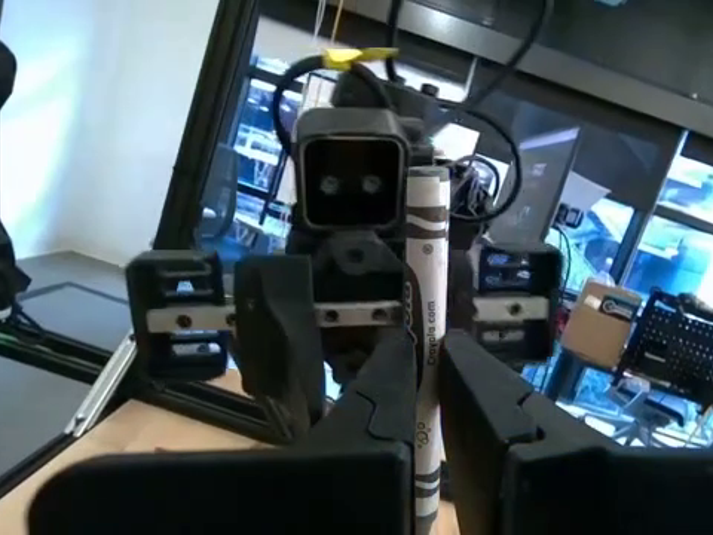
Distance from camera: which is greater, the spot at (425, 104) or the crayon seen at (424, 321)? The spot at (425, 104).
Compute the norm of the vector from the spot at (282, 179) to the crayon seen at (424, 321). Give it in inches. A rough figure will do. 141 in.
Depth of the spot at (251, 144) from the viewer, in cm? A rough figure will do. 361 cm.
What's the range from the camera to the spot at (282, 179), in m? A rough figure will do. 3.57 m.
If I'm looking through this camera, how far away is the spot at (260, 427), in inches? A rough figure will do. 27 in.
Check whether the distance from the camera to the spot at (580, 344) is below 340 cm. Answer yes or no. Yes.
